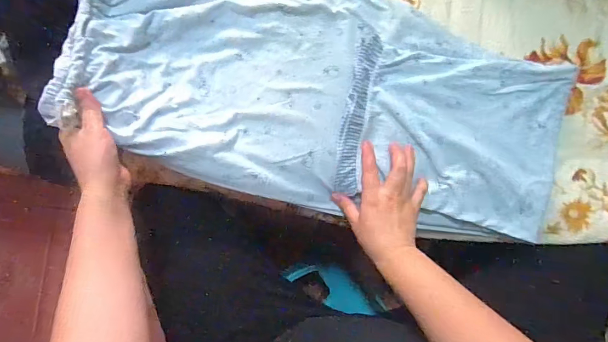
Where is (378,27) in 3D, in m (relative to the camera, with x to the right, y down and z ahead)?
(0.094, -0.186, 0.495)

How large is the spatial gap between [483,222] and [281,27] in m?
0.372

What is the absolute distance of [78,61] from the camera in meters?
0.378

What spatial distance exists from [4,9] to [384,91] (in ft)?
1.513

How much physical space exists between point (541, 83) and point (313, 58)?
0.964 feet

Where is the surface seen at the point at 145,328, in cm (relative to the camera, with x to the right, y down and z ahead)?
(-15.2, 14.9, 34.0)

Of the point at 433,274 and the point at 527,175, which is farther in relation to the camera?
the point at 527,175

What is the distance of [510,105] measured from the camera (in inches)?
20.23

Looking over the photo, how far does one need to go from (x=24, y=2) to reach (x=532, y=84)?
0.630 metres

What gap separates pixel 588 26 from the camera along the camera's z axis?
1.825ft

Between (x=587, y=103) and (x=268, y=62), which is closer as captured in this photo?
(x=268, y=62)

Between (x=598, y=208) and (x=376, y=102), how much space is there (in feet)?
1.064

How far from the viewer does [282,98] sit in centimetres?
48.6

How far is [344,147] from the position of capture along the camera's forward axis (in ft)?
1.608

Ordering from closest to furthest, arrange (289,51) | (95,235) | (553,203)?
(95,235) → (289,51) → (553,203)

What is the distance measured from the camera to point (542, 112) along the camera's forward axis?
0.517 m

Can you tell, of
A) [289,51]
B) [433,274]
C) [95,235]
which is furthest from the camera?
[289,51]

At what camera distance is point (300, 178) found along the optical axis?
1.612ft

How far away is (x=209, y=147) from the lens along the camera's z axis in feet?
1.463

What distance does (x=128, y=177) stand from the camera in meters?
0.396

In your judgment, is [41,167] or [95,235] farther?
[41,167]

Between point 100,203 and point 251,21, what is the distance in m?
0.287

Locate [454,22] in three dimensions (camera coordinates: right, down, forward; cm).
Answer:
(20.0, -20.0, 52.7)
